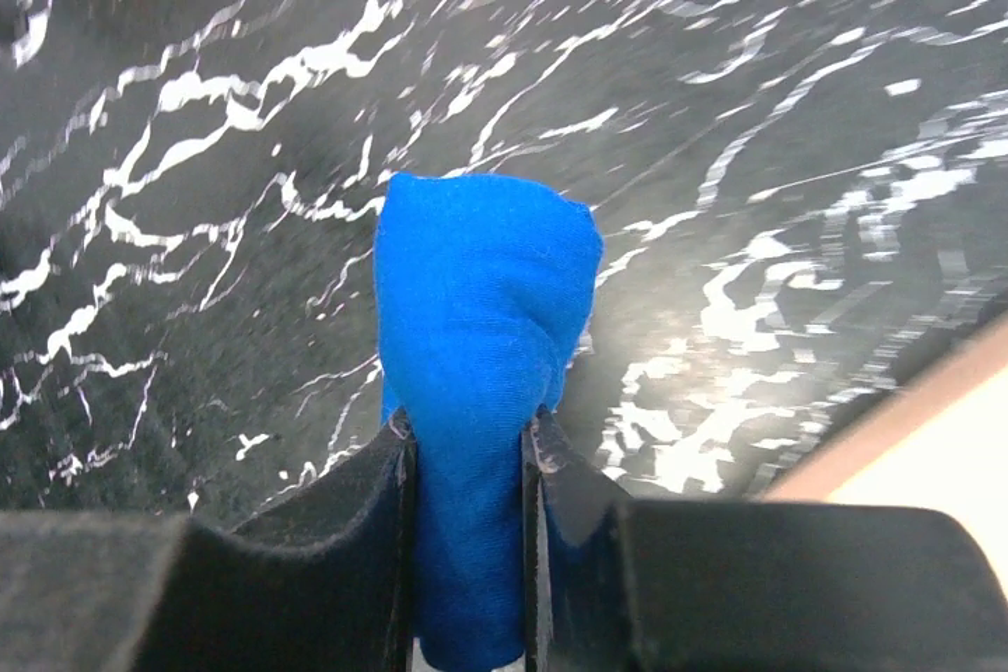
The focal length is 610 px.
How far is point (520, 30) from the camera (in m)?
0.241
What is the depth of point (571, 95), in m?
0.235
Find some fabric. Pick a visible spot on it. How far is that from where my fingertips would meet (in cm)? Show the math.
Where the fingertips would meet: at (475, 414), depth ~ 14.9 cm
Fabric: at (487, 245), depth ~ 12.7 cm
Ahead = object depth - fingertip depth = 12.7 - 14.9 = -2.2 cm
Right of the fingertips ~ 0.4 cm
Down from the fingertips ~ -3.8 cm
Distance = sqrt(ahead**2 + right**2 + down**2) = sqrt((-2.2)**2 + 0.4**2 + (-3.8)**2) = 4.4 cm
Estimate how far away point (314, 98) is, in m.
0.256
